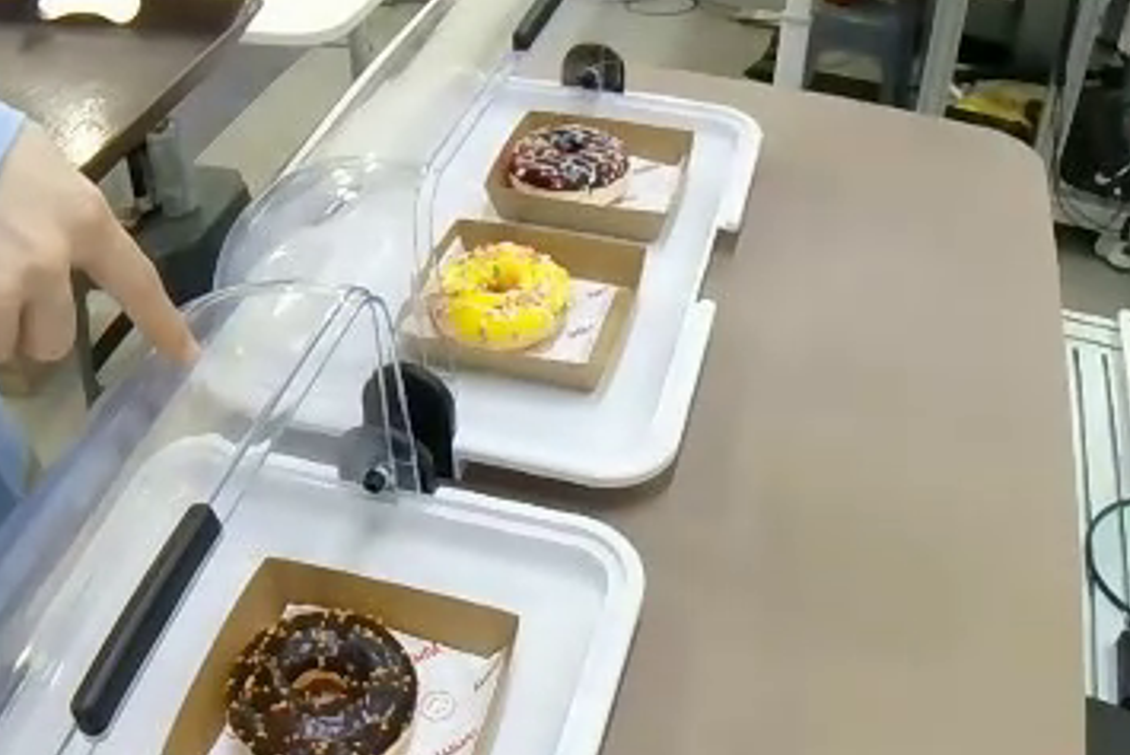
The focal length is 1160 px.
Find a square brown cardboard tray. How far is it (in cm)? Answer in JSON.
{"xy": [479, 629], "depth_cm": 58.4}
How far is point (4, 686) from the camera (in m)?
0.340
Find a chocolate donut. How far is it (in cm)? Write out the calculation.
Location: (323, 692)
Endpoints: (251, 754), (397, 640)
Apparent size = √((397 − 251)² + (754 − 640)²) = 185 px
True size ≈ 9.0 cm
Distance from the camera = focal length × true size / apparent size = 1160 × 9.0 / 185 = 56.4 cm
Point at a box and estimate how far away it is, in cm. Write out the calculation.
Location: (641, 215)
Endpoints: (494, 160), (683, 189)
Apparent size = √((683 − 494)² + (189 − 160)²) = 191 px
True size ≈ 14.8 cm
Distance from the camera = focal length × true size / apparent size = 1160 × 14.8 / 191 = 89.9 cm
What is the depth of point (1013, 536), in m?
0.668
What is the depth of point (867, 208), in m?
0.899
